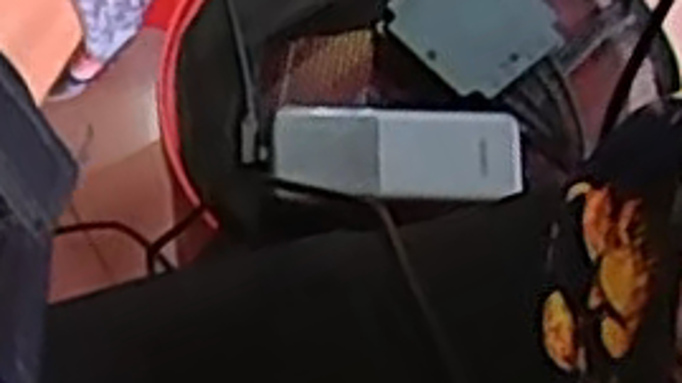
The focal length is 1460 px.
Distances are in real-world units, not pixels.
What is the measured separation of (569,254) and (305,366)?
0.099 meters

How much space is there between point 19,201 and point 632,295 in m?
0.220

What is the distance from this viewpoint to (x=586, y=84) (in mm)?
814

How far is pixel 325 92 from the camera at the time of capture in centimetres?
81.0

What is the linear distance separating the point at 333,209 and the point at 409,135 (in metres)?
0.059

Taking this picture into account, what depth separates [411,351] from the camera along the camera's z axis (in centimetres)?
50.2

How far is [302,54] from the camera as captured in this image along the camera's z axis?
2.661ft

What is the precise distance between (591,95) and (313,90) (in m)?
0.152

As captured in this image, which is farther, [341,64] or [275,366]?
[341,64]

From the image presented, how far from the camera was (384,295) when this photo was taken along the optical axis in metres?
0.513

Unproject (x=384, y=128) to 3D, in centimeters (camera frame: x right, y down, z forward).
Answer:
(2.2, -3.2, 74.6)

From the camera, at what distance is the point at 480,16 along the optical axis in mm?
773

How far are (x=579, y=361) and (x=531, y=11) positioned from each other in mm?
338

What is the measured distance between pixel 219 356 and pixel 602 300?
13.4 centimetres

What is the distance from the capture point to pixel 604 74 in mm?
817

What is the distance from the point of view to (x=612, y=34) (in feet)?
2.703

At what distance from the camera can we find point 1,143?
0.271 m

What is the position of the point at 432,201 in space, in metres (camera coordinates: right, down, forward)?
(0.046, 0.005, 0.737)

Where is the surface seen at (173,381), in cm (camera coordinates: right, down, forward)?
(-5.8, 6.6, 49.9)
